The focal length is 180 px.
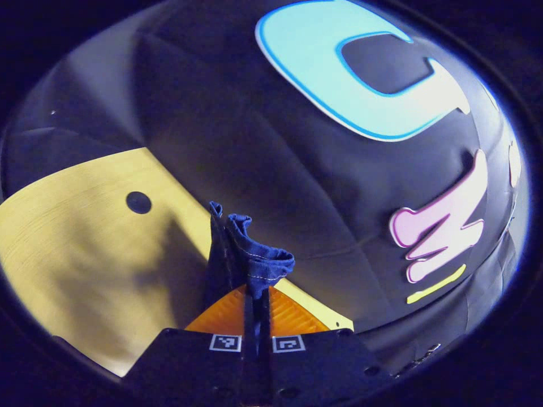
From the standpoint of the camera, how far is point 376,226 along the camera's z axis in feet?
0.84

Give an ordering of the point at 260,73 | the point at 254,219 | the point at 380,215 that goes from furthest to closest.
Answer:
1. the point at 254,219
2. the point at 380,215
3. the point at 260,73

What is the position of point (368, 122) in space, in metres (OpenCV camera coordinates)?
(0.117, -0.108, 0.173)

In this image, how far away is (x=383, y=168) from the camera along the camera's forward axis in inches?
7.98

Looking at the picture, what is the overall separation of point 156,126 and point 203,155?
12.5cm

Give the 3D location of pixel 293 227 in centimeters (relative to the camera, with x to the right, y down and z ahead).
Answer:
(4.0, 4.9, 32.1)

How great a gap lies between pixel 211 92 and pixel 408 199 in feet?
1.10

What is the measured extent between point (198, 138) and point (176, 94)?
0.333 ft

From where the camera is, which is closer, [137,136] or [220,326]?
[220,326]

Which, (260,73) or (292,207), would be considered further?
(292,207)

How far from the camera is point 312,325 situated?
0.07 meters

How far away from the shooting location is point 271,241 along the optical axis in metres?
0.37

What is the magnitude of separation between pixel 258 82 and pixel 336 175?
0.571 ft

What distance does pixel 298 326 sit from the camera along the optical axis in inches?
2.97

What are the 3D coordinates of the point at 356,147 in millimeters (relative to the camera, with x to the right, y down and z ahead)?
(107, -80, 199)

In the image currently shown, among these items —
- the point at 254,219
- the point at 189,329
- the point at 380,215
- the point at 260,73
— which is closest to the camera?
the point at 189,329

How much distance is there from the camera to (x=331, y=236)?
0.994 feet

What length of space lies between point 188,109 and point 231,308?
0.982ft

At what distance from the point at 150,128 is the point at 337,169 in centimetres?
34.2

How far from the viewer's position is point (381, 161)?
0.20 metres

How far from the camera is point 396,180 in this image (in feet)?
0.67

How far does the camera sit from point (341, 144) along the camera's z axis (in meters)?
0.20

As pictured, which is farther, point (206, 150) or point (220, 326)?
point (206, 150)
